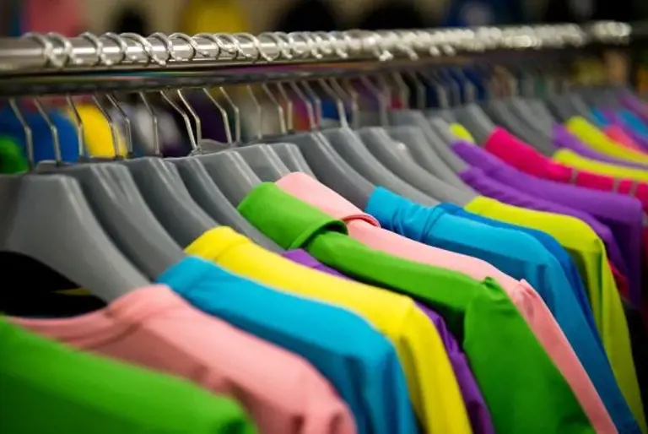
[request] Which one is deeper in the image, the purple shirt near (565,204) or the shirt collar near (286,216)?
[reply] the purple shirt
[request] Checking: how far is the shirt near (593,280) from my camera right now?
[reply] 1.58 m
